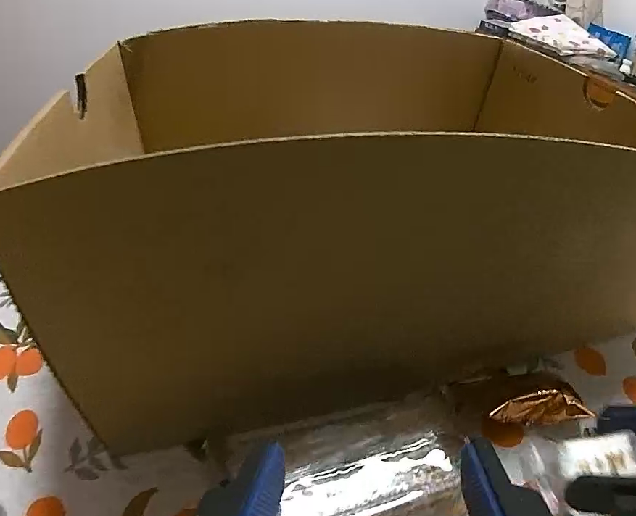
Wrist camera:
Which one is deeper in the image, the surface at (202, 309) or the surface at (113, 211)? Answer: surface at (202, 309)
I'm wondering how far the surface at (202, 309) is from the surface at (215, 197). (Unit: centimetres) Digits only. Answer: 3.6
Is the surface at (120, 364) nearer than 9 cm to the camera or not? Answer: No
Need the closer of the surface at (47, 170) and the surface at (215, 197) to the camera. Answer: surface at (215, 197)
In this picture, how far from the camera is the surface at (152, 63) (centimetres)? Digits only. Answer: 27.5
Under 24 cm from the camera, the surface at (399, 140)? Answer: Yes
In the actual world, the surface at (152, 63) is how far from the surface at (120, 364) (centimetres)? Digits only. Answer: 23.1
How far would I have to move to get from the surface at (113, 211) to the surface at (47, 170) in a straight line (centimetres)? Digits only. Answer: 6.0
